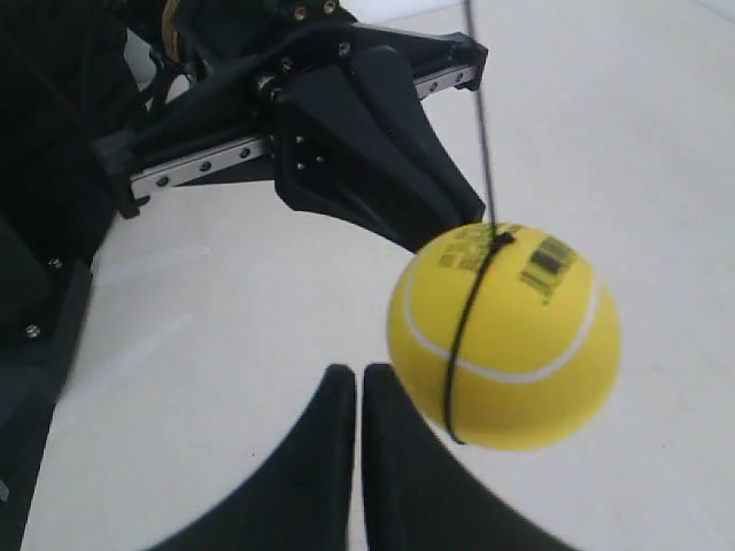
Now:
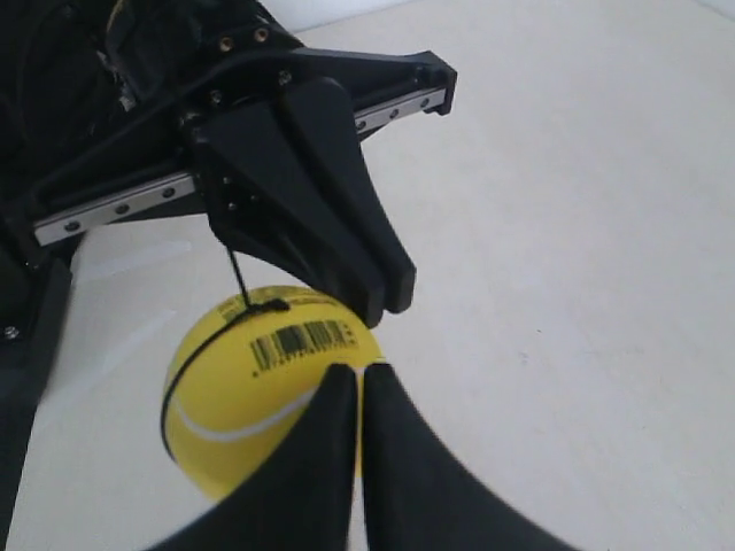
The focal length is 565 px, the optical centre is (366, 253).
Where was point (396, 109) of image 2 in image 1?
moved
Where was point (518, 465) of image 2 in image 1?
[529, 477]
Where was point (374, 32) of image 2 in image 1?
hidden
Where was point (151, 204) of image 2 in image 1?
moved
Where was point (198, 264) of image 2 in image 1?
[215, 268]
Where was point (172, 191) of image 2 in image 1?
moved
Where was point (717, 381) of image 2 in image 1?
out of view
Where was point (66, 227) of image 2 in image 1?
moved
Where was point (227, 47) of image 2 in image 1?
moved
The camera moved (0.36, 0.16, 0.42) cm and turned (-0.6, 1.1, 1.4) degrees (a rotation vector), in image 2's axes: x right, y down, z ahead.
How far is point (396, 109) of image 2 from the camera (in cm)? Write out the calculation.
Same point in image 1: it moved, so can't triangulate
Depth ≈ 21.5 cm
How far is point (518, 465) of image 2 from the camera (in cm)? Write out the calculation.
Same point in image 1: (529, 477)
Lens distortion: small
Without the rotation = (529, 477) rotated by (0.6, -1.1, -1.4) degrees = (522, 465)
Parallax in x = 522 − 518 = 4 px, too small to triangulate
Depth ≈ 30.1 cm
